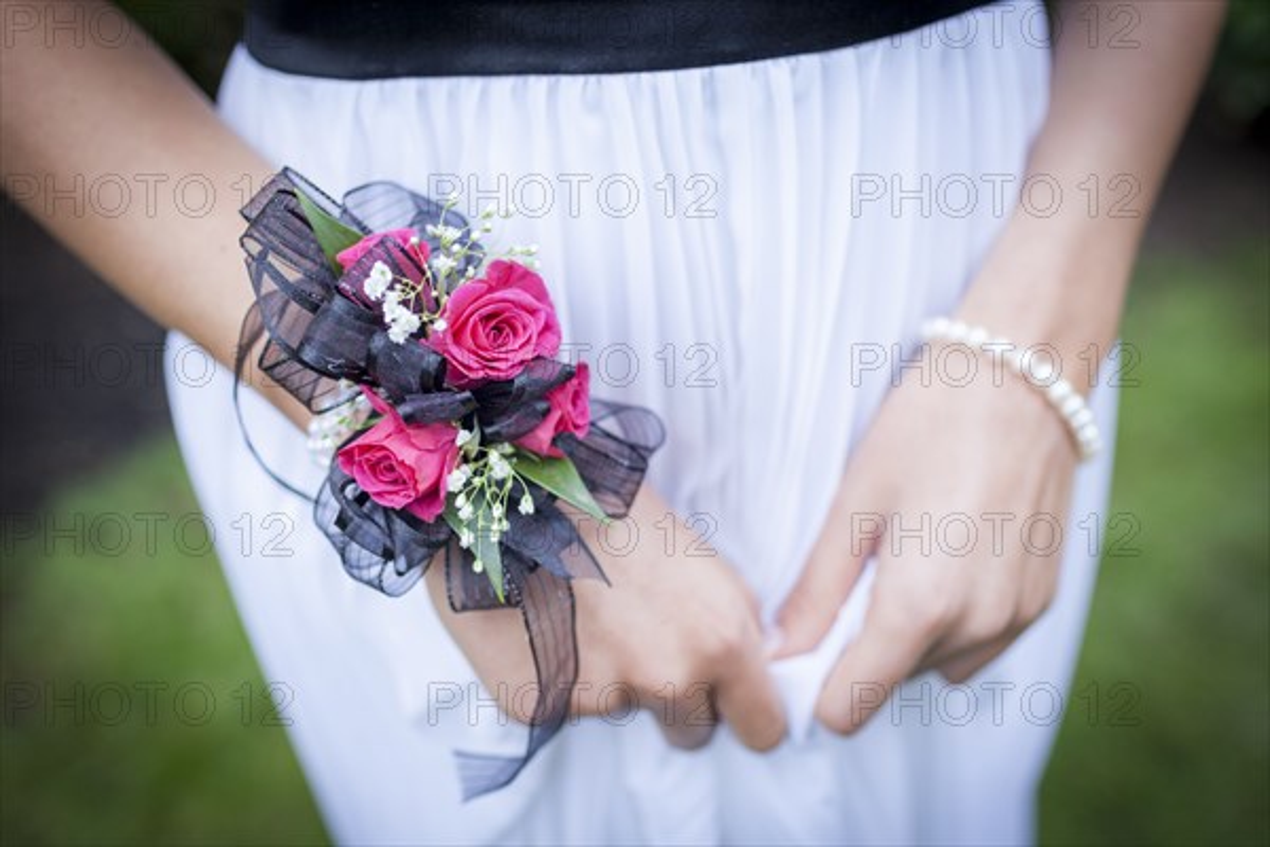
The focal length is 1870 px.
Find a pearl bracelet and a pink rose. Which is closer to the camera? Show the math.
Pearl bracelet: at (1029, 375), depth ≈ 64.5 cm
Pink rose: at (403, 462), depth ≈ 56.0 cm
Comparison: 56.0 < 64.5
Answer: pink rose
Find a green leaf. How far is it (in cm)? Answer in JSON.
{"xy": [481, 543], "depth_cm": 57.5}
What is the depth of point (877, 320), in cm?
67.0
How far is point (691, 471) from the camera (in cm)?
66.7
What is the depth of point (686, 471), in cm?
66.7
